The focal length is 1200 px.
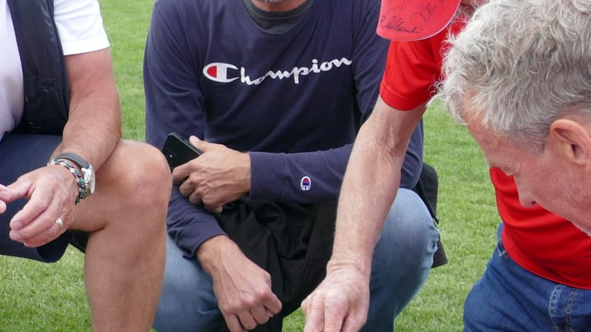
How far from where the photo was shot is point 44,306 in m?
4.35

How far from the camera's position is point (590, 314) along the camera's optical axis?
3.01 m

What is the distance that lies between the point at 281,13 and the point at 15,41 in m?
0.80

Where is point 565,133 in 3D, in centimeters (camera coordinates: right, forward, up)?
(40, 176, 5)

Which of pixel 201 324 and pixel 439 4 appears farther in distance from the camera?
pixel 201 324

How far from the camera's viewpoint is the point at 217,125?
12.2ft

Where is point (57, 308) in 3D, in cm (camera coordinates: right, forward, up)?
(-86, 433, -52)

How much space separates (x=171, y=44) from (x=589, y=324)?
1.47m

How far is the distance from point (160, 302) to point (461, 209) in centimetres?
215

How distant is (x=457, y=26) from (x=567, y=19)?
3.47 ft

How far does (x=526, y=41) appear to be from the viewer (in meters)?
1.75

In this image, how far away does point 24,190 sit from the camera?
288 centimetres

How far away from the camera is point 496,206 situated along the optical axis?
17.8 feet

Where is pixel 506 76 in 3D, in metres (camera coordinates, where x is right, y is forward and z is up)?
(0.31, 1.77, 0.13)

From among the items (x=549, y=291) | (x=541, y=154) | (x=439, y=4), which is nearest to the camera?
(x=541, y=154)

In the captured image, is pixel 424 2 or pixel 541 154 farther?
pixel 424 2

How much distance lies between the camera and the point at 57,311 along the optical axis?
4307 millimetres

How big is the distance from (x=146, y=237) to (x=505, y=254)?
38.3 inches

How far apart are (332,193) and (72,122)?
791mm

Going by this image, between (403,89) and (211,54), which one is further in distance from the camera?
(211,54)

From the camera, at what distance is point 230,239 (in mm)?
3465

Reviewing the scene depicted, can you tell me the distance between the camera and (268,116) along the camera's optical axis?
3646 millimetres

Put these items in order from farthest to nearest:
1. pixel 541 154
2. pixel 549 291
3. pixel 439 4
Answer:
1. pixel 549 291
2. pixel 439 4
3. pixel 541 154
